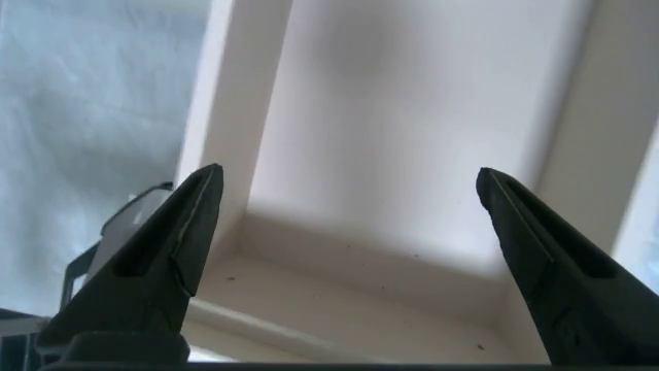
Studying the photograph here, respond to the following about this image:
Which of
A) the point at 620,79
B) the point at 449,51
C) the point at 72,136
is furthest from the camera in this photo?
the point at 72,136

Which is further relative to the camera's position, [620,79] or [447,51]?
[447,51]

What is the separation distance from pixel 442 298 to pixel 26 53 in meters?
1.136

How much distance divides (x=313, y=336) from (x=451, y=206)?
225mm

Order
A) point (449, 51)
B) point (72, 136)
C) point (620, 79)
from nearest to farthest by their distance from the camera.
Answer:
point (620, 79) → point (449, 51) → point (72, 136)

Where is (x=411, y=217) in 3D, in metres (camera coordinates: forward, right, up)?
(0.412, 0.102, -0.039)

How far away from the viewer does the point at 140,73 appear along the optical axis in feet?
2.734

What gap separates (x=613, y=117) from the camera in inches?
11.01

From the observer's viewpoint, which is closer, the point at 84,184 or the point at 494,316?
the point at 494,316

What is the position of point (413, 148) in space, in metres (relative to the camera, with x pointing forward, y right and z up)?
(0.411, 0.105, 0.045)

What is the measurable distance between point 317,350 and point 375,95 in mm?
286

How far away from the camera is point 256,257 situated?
1.375 feet

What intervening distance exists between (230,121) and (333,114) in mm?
136

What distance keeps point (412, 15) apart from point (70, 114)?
0.913 m

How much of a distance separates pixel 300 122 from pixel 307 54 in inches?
3.21

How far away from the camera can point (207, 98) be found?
0.294 m

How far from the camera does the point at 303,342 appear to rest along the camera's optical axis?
283 mm

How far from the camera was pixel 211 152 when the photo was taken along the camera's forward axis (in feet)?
1.039

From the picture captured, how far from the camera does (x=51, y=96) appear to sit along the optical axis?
878 millimetres

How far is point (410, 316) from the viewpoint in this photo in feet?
1.226

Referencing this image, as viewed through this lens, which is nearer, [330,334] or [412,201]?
[330,334]

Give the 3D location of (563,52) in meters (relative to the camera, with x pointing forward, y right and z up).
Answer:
(0.374, 0.264, 0.150)

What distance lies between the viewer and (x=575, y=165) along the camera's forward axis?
0.314 meters
